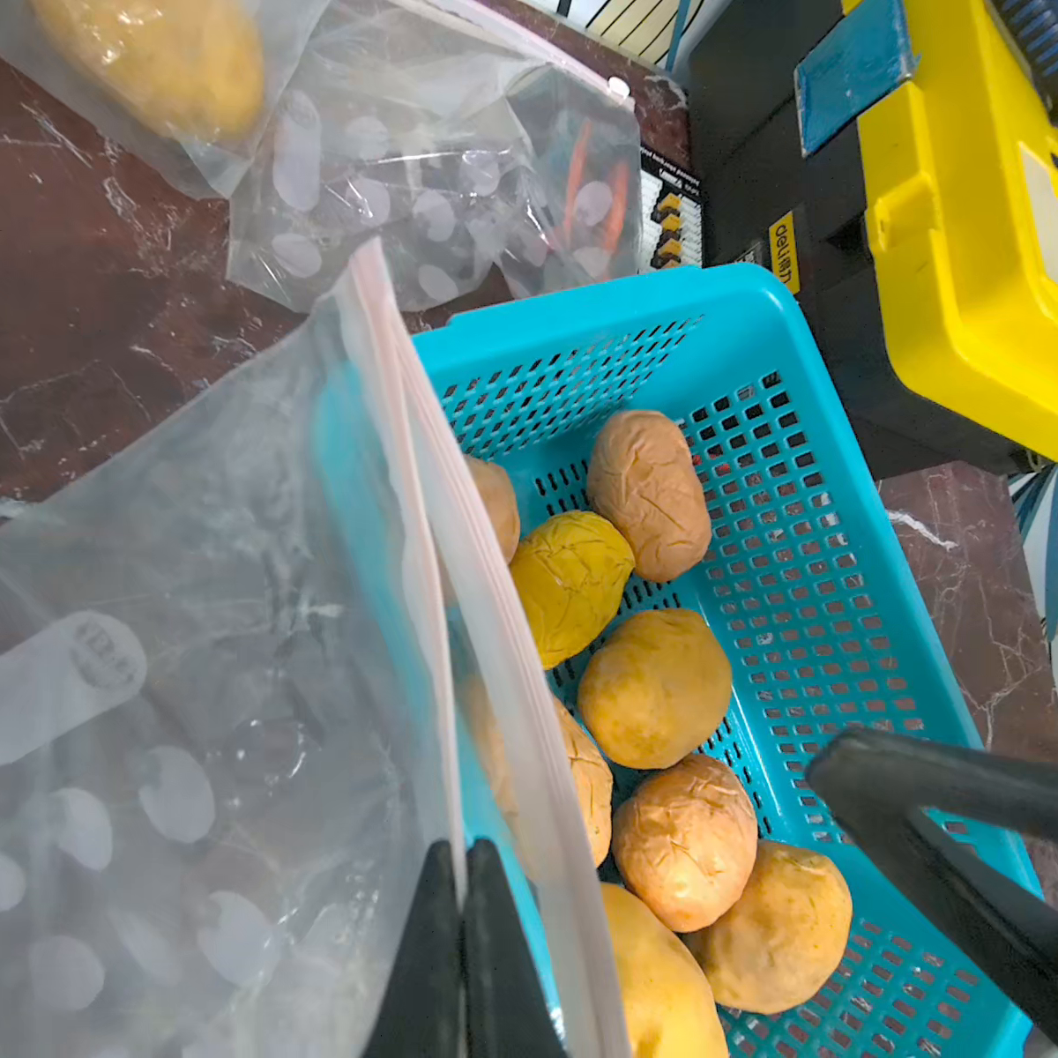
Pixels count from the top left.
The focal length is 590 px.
The width across the potato at x=688, y=817 works out to 2.8in.
Of the basket at x=688, y=343 and the potato at x=688, y=817, the shallower in depth is the potato.
